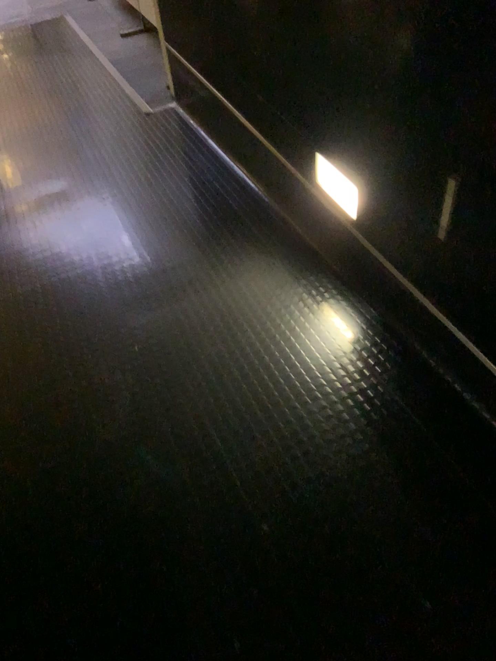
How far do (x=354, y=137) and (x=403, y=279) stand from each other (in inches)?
16.6

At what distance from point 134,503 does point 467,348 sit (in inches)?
36.7

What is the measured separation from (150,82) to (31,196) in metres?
1.71

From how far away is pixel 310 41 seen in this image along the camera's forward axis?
154cm

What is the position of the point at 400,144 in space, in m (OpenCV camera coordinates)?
(0.37, -0.44, 1.34)

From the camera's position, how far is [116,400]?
1639 millimetres

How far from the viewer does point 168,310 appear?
6.29 feet

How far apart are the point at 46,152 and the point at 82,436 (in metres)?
1.98

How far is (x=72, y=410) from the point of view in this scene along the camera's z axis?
5.35 ft

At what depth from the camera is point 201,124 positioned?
9.37 ft

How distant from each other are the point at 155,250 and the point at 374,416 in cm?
113

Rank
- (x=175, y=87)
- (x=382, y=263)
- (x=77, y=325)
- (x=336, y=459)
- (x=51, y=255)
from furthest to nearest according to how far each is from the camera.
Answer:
1. (x=175, y=87)
2. (x=51, y=255)
3. (x=77, y=325)
4. (x=382, y=263)
5. (x=336, y=459)

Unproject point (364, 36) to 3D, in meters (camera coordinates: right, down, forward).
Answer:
(0.27, -0.67, 1.29)

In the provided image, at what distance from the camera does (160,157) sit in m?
2.77

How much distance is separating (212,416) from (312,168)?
92 cm

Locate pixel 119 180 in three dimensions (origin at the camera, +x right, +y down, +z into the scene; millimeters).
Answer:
(-613, -685, 2646)

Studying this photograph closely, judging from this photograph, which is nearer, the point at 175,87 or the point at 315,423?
the point at 315,423

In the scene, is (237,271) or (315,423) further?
(237,271)

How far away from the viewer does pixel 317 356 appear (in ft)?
5.50

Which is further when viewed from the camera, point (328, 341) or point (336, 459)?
point (328, 341)

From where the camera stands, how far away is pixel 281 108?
1.90 m

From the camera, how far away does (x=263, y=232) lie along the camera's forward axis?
2.19 meters

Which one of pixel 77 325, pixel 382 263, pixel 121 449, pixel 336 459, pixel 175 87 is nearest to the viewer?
pixel 336 459
